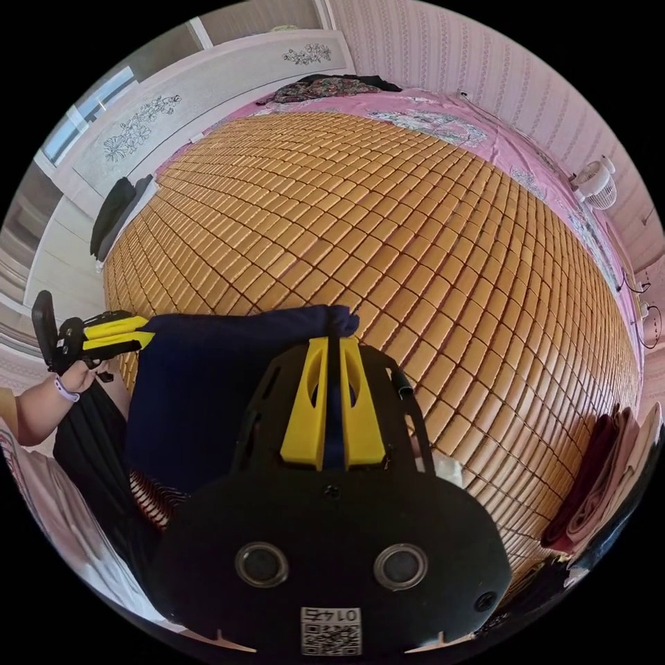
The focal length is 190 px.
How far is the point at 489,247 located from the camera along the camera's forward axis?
7.46 inches

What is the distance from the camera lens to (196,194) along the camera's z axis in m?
0.29

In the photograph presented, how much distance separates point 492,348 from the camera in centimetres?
16.5

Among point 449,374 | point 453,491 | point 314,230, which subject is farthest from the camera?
point 314,230

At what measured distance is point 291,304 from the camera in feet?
0.66

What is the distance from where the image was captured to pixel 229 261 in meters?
0.22

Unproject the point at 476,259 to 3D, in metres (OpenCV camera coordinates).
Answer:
(0.176, -0.098, 0.190)

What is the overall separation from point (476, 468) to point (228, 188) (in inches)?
21.86

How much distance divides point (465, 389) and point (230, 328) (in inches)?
9.91

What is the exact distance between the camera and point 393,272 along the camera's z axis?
0.20 m

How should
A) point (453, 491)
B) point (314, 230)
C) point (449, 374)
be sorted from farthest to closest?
point (314, 230), point (449, 374), point (453, 491)

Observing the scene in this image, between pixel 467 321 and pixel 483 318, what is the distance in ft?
0.07

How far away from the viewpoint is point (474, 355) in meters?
0.17

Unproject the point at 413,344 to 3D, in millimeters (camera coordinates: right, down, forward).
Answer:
(77, 6, 179)

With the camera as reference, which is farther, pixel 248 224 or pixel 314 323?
pixel 248 224

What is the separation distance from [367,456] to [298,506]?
0.03 meters

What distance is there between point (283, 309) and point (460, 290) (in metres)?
0.20

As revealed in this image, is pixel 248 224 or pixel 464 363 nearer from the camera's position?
pixel 464 363

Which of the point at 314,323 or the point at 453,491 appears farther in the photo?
the point at 314,323

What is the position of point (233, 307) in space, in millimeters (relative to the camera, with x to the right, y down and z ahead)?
(-117, -36, 207)

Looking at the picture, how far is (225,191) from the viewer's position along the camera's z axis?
26.9 centimetres

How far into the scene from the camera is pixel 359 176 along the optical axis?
239 mm

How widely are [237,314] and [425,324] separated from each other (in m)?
0.20
